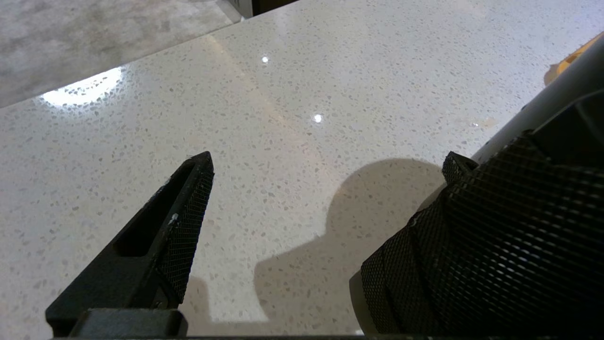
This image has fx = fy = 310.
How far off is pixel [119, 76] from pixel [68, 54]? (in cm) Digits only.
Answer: 141.3
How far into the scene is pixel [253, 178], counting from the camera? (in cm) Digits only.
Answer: 23.4
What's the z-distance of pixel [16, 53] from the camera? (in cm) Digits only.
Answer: 128.9
